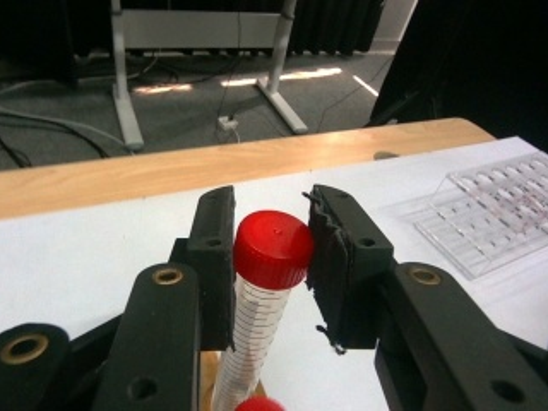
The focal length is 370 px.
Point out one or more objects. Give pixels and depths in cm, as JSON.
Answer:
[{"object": "red screw cap", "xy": [269, 250], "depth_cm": 9.0}]

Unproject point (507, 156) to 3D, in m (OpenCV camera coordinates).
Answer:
(0.343, -0.072, 0.581)

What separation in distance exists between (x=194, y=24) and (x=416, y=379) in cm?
175.1

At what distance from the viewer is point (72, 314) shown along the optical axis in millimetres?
261

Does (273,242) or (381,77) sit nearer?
(273,242)

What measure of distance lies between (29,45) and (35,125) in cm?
32.5

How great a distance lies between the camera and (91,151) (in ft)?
4.48

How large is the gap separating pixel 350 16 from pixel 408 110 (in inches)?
43.51

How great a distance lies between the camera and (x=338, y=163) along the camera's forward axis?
517 millimetres

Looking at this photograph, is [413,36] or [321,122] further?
[321,122]

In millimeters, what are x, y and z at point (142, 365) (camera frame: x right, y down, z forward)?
(-18, 22, 49)

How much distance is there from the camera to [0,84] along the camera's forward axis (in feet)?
5.12

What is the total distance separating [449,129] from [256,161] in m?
0.37

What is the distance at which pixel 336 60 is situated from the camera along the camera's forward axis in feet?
8.17

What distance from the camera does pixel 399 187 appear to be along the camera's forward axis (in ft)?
1.53

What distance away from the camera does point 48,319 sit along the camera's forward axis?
0.26 meters

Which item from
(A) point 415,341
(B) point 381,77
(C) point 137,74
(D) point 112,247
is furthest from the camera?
(B) point 381,77

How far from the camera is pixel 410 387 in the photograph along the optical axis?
0.07 m
